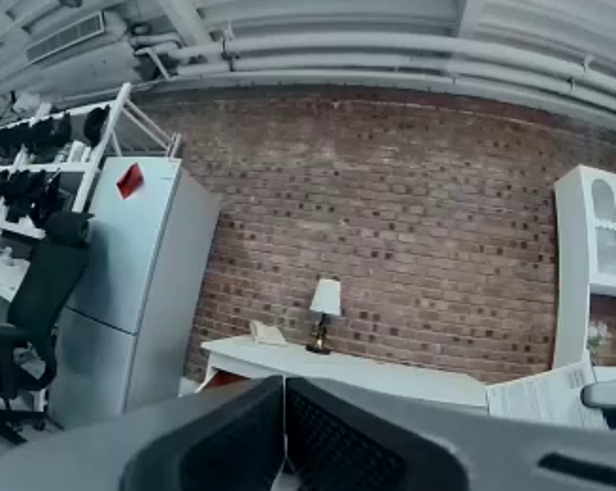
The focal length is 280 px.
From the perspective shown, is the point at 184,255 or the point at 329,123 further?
the point at 329,123

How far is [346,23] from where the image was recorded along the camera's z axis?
1736 millimetres

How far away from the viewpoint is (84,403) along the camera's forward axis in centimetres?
101.5

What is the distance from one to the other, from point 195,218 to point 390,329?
1216mm

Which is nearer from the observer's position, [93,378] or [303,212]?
[93,378]

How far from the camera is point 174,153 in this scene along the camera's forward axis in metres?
1.883

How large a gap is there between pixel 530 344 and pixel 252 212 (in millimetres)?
1826

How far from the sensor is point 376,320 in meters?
1.529

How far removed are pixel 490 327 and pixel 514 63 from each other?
1576mm

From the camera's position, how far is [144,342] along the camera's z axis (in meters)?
1.150

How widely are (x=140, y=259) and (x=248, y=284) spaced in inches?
26.73

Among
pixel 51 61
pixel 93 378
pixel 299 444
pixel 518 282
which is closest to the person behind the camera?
pixel 299 444

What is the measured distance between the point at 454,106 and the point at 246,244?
1.679 metres

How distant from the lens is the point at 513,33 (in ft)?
4.775

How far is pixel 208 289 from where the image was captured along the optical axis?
5.548ft

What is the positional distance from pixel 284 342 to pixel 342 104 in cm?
158.6

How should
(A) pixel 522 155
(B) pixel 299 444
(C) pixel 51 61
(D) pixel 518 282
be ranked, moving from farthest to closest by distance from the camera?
(C) pixel 51 61
(A) pixel 522 155
(D) pixel 518 282
(B) pixel 299 444

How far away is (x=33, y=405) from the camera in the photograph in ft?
3.204

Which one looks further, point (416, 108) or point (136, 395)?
point (416, 108)

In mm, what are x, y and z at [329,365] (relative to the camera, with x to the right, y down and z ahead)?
(98, 512, 1171)

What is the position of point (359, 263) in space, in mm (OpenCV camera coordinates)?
(295, 102, 1612)

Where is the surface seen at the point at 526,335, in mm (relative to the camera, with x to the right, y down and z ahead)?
(1236, 503, 1391)

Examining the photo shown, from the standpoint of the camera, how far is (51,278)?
967mm
